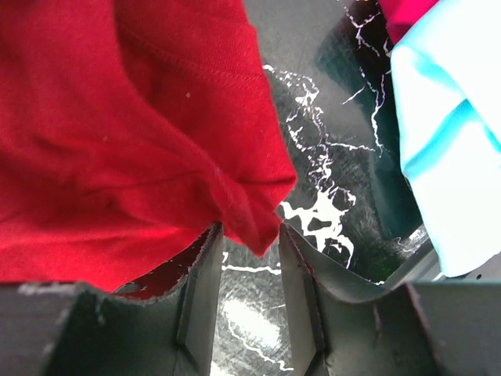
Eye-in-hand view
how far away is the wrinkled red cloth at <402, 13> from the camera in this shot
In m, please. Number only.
0.137
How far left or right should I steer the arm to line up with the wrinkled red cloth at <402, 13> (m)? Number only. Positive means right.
0.070
